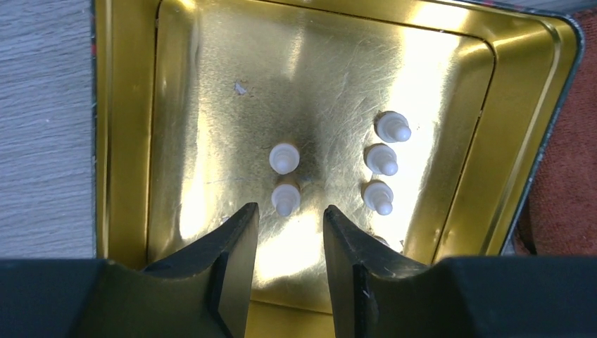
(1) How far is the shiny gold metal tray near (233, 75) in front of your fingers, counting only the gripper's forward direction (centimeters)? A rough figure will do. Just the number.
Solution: 6
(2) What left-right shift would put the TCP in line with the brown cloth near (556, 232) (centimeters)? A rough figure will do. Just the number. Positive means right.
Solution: 12
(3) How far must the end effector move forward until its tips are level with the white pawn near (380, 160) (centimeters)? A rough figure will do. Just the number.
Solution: 2
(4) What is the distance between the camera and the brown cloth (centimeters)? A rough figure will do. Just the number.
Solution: 13
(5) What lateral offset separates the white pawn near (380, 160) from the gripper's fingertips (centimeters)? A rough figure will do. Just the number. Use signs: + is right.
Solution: 5
